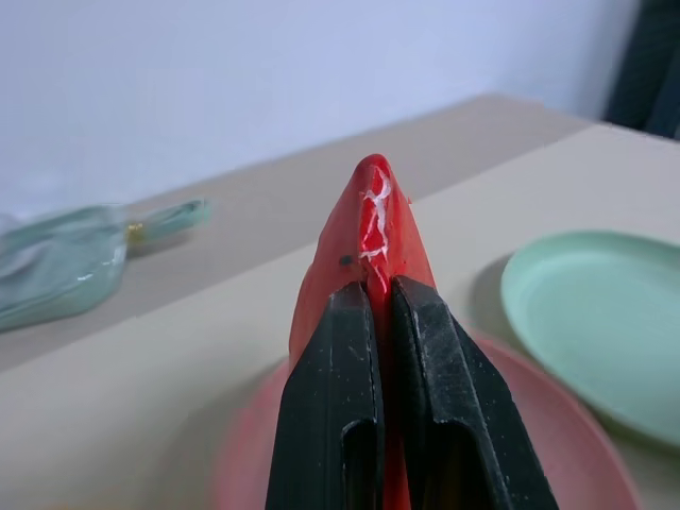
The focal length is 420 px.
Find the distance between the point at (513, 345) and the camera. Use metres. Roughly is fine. Roughly 0.29 metres from the viewpoint.
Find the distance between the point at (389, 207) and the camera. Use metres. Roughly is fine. Roughly 0.11 metres from the viewpoint.
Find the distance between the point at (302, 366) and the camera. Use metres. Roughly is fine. Roughly 0.07 metres from the viewpoint.
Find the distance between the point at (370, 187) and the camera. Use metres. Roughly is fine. Roughly 0.11 metres from the viewpoint.
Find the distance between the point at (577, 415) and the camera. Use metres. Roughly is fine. Roughly 0.22 metres from the viewpoint.
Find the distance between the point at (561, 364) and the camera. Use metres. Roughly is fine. Roughly 0.27 metres from the viewpoint.
